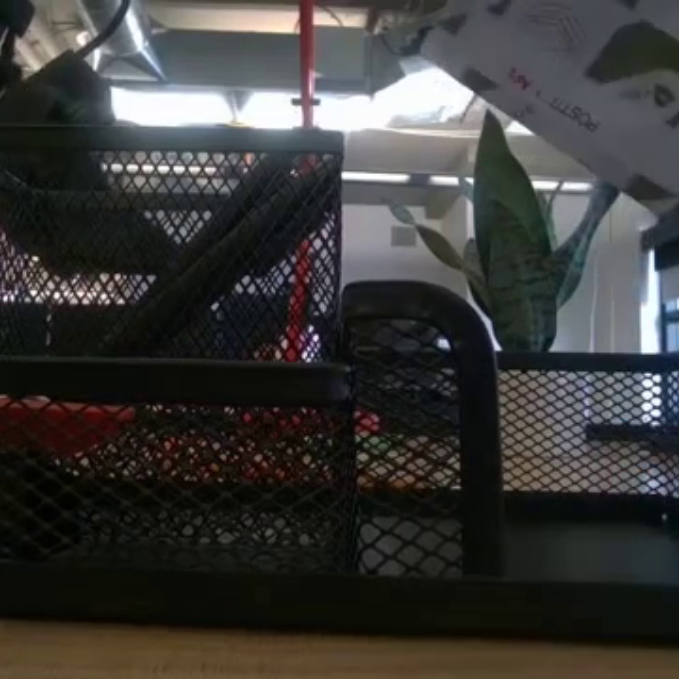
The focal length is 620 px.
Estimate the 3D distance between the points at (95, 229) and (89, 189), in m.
0.023
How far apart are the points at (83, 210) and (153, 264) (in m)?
0.053
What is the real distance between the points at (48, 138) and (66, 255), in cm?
7.6
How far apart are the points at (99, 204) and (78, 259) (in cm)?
4.7
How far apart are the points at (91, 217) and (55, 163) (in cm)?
3.5
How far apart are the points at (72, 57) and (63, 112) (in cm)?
7.8
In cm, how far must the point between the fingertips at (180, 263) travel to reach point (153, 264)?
1.8
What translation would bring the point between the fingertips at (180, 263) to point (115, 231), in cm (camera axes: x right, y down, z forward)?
-3.1, -1.5, -2.7
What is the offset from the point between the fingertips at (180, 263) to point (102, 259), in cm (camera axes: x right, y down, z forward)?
-4.9, -0.3, 0.5
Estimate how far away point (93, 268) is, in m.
0.385
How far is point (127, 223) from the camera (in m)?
0.351
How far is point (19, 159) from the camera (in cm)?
27.8
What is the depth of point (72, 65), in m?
0.358
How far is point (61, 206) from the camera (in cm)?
32.7
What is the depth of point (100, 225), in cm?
34.8
